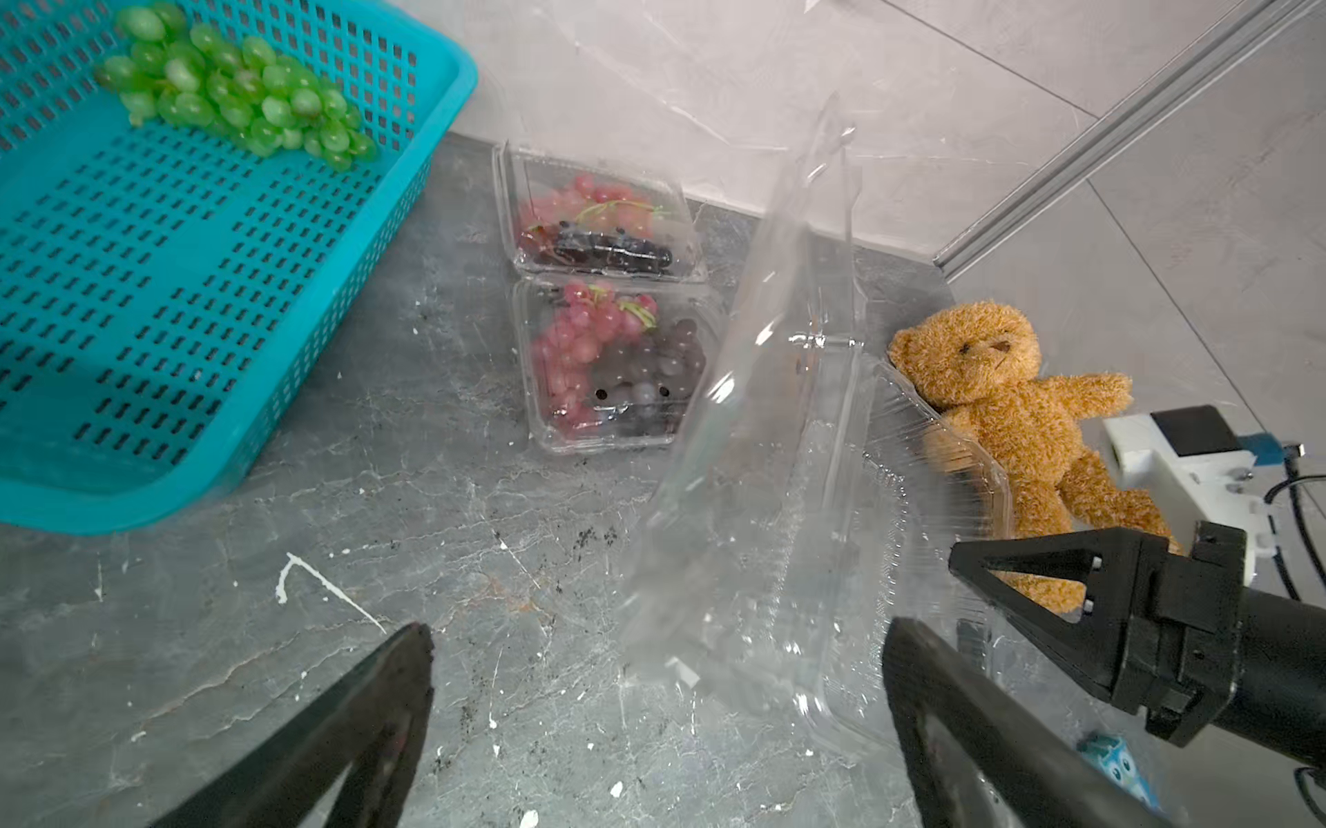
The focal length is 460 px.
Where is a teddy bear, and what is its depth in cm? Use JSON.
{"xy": [969, 357], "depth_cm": 48.9}
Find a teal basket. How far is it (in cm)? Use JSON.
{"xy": [186, 257], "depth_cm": 30.7}
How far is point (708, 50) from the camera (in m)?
0.441
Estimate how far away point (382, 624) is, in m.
0.269
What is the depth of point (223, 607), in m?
0.247
